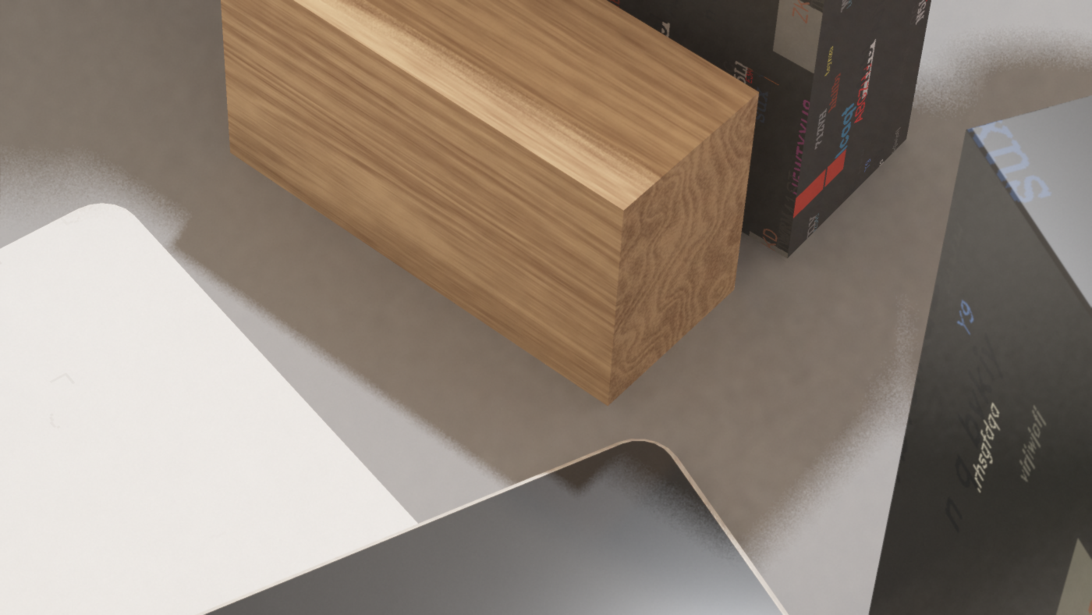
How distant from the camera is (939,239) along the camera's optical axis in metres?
0.826

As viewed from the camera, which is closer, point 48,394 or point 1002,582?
point 1002,582

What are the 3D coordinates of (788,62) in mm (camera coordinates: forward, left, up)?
(769, -61, 62)

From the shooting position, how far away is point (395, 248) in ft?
2.652

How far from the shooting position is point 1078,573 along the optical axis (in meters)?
0.572

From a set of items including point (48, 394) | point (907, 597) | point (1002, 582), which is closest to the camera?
point (1002, 582)

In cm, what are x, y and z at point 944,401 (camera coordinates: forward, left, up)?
(61.1, -8.0, -1.9)

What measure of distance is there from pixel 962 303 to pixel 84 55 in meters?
0.349

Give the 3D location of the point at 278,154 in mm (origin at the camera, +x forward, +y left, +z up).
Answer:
(820, 72, 41)

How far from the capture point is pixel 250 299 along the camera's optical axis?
0.803 m

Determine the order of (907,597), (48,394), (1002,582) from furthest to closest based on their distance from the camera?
(48,394) → (907,597) → (1002,582)

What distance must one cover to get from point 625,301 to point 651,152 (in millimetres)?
40

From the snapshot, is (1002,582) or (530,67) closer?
(1002,582)

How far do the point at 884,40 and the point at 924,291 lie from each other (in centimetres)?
6.9

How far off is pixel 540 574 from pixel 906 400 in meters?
0.114

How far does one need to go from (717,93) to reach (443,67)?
68 mm

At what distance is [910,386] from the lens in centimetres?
79.2

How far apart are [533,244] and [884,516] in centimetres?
11.1

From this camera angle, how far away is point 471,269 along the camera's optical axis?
31.07 inches

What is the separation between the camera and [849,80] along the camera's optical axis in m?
0.788

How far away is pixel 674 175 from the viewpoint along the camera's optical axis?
2.430 feet

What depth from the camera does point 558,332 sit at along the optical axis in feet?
2.555
